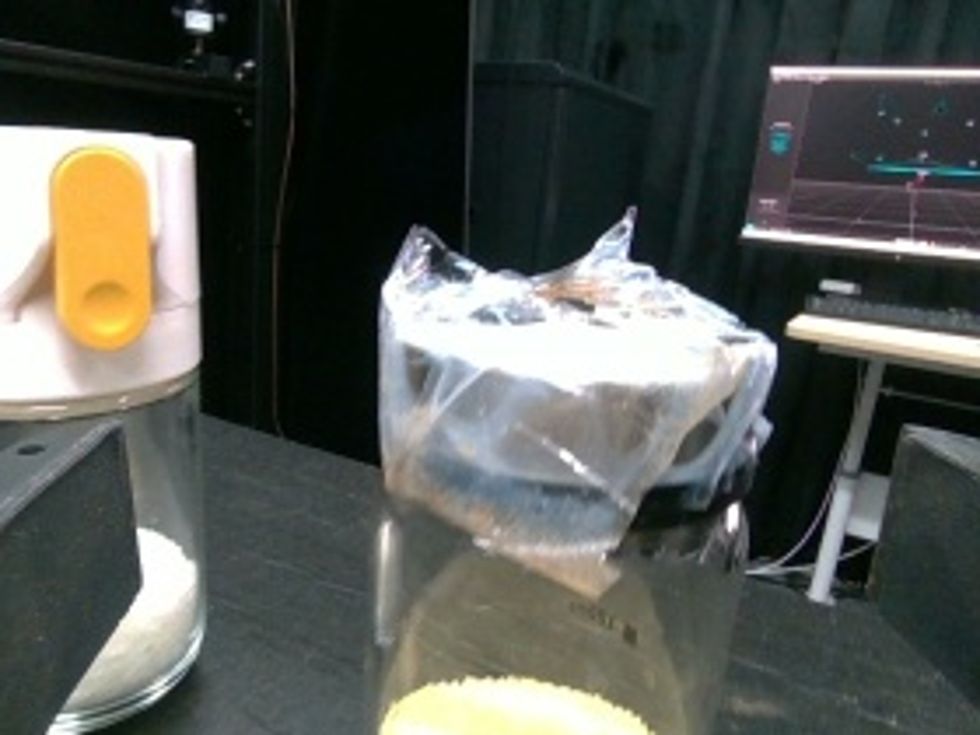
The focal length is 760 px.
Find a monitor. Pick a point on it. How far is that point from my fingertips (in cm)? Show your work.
Where the fingertips would meet: at (493, 450), depth ≈ 11.2 cm
Monitor: at (922, 162), depth ≈ 144.5 cm
Forward = object depth − fingertip depth = 144.5 − 11.2 = 133.3 cm
Right of the fingertips ≈ 93.2 cm
Down from the fingertips ≈ -45.2 cm
Distance = √(forward² + right² + down²) = √(133.3² + 93.2² + (-45.2)²) = 168.8 cm
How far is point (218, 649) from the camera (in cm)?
20.4
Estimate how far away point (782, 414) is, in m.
1.86
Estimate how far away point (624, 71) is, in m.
1.97
